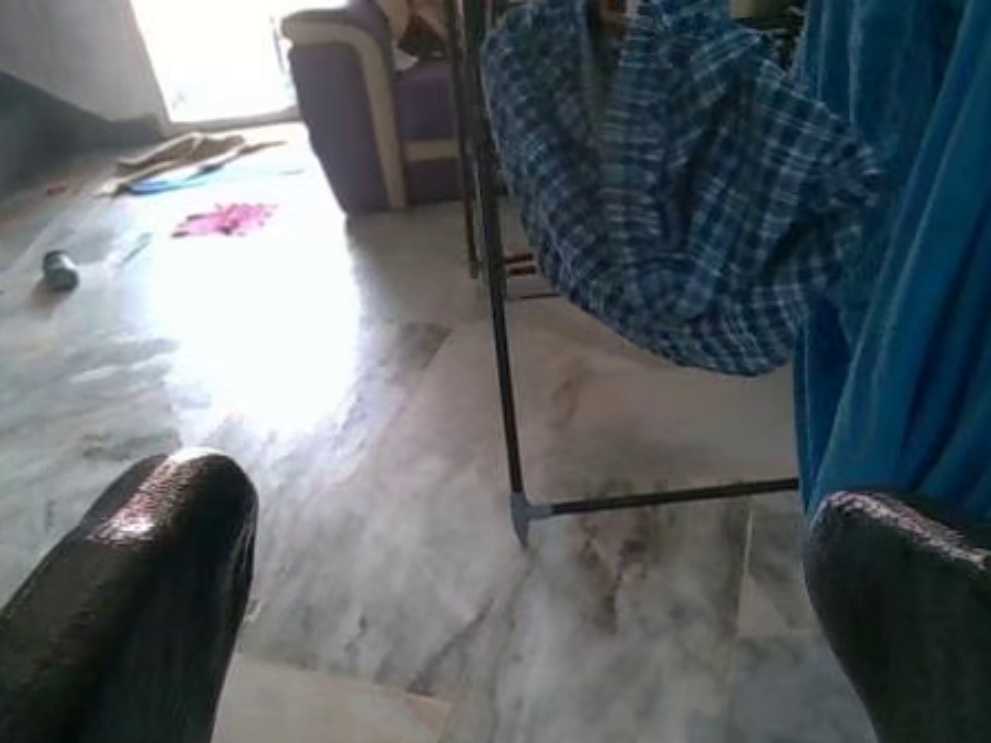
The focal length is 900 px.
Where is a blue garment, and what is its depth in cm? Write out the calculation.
Position in the image: (691, 195)
Edges: (523, 7), (801, 319)
Size in pixels = sqrt((801 - 523)^2 + (319 - 7)^2) = 418 px
Actual size ≈ 28.3 cm
Distance from the camera = focal length * actual size / size in pixels = 900 * 28.3 / 418 = 60.9 cm
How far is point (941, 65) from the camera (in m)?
0.631
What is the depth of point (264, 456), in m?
1.446
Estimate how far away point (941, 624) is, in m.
0.077
